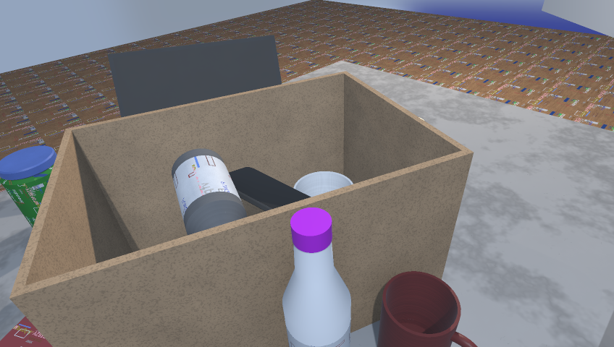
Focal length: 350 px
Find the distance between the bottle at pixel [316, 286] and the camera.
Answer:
Somewhere near 10.8 inches.
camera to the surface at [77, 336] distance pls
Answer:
10.5 inches or so.
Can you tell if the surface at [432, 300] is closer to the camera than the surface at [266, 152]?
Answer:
Yes
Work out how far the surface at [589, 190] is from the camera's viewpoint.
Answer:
24.1 inches.
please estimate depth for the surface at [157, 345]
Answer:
That's 12.1 inches.
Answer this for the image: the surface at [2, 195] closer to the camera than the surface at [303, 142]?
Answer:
No
